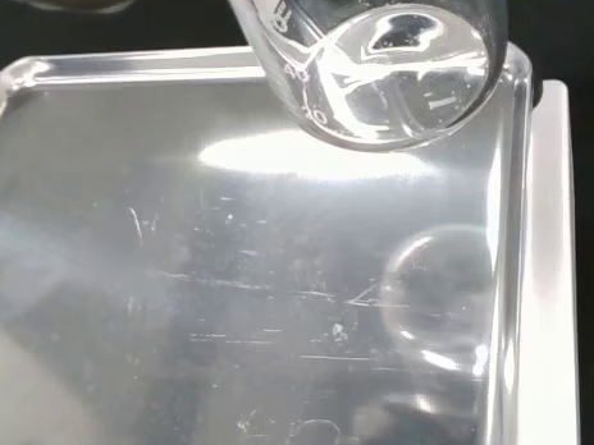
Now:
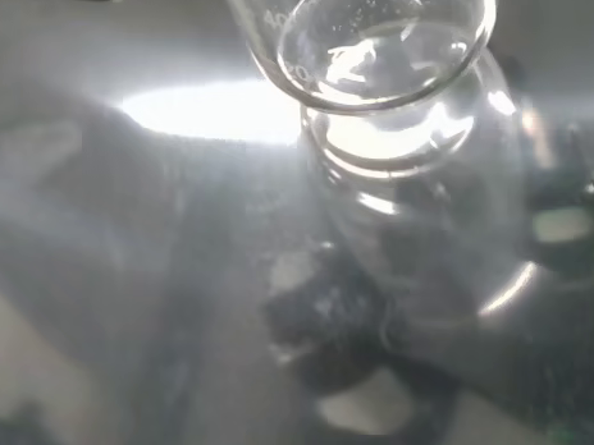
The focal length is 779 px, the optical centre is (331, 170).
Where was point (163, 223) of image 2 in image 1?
[131, 345]
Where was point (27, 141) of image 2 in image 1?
[28, 271]
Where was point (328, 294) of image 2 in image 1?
[252, 409]
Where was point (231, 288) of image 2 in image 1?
[180, 401]
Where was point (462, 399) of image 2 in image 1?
out of view
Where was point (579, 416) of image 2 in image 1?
out of view
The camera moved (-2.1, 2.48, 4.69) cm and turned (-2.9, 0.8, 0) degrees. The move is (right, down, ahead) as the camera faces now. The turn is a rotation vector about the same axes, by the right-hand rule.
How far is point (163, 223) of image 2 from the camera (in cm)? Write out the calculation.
Match in image 1: (131, 345)
Lens distortion: small
With the camera's turn undone = (131, 345) rotated by (2.9, -0.8, 0) degrees = (121, 305)
Disparity in y = 305 − 223 = 82 px
Pixels from centre = 305 − 170 = 135 px
Depth = (focal length × move down − pixels from centre × move ahead) / disparity = (779 × 2.48 − 135 × 4.69) / 82 = (1931.92 − 633.15) / 82 = 1298.77 / 82 = 15.8 cm
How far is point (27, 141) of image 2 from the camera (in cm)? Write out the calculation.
Match in image 1: (28, 271)
Lens distortion: small
With the camera's turn undone = (28, 271) rotated by (2.9, -0.8, 0) degrees = (17, 232)
Disparity in y = 232 − 141 = 91 px
Pixels from centre = 232 − 170 = 62 px
Depth = (focal length × move down − pixels from centre × move ahead) / disparity = (779 × 2.48 − 62 × 4.69) / 91 = (1931.92 − 290.78) / 91 = 1641.14 / 91 = 18.0 cm
